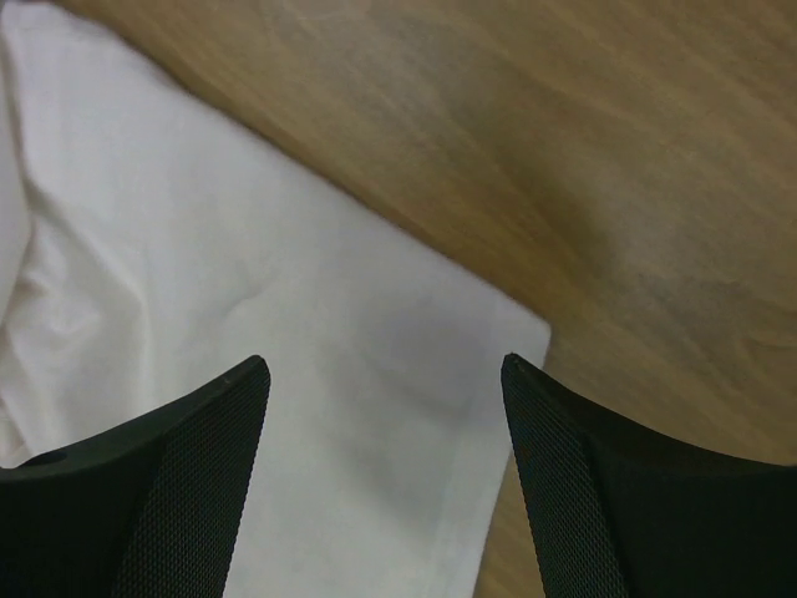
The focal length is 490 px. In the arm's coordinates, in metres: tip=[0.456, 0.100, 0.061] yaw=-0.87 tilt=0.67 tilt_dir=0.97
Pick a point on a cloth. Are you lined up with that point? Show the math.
Cloth: pixel (189, 252)
Where the gripper would land, going straight down: (410, 325)
Offset right in the picture ≈ -0.095 m
Offset up in the picture ≈ 0.027 m
Picture right, in the arm's axes = (cos(yaw), sin(yaw)) = (cos(-0.87), sin(-0.87)) = (0.645, -0.764)
Picture up, in the arm's axes = (-sin(yaw), cos(yaw)) = (0.764, 0.645)
Move = offset right · picture right + offset up · picture up = -0.095 · (0.645, -0.764) + 0.027 · (0.764, 0.645) = (-0.041, 0.090) m
Goal = tip + move = (0.456, 0.100) + (-0.041, 0.090) = (0.415, 0.190) m
Distance to move = √((-0.041)² + 0.090²) = 0.099 m
Lined up (within 0.02 m)? 0.099 ≥ 0.02, so no
